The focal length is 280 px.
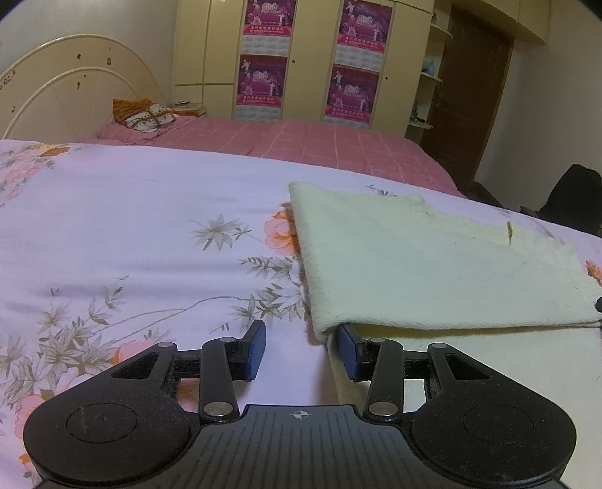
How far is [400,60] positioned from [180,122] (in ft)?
5.772

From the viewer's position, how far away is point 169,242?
17.1 centimetres

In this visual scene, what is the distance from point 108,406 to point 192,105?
247.2 cm

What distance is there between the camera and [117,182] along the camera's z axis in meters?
0.225

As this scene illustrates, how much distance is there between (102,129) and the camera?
1.134 m

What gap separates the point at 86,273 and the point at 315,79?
2.305 m

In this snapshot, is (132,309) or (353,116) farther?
(353,116)

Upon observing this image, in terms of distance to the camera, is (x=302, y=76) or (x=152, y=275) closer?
(x=152, y=275)

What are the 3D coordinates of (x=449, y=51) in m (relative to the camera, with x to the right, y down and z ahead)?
(1.486, -2.067, 1.845)

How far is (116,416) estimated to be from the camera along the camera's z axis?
0.166 ft

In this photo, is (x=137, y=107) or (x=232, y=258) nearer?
(x=232, y=258)

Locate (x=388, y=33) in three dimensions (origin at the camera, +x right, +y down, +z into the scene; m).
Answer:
(0.706, -1.802, 1.562)

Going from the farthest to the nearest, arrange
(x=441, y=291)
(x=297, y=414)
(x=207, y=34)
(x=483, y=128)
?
(x=483, y=128) > (x=207, y=34) > (x=441, y=291) > (x=297, y=414)

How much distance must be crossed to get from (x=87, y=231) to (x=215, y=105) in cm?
235.0

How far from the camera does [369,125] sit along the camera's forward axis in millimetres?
2116

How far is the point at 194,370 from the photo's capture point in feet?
0.264

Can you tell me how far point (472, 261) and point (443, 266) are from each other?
0.037 m

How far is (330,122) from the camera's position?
83.79 inches

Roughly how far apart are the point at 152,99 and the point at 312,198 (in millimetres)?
2104

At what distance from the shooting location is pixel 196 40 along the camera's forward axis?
1631mm

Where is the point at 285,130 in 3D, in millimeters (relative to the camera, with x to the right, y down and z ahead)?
(-71, -707, 1377)

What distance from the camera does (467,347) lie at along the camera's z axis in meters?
0.137

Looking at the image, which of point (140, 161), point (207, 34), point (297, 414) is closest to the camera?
point (297, 414)
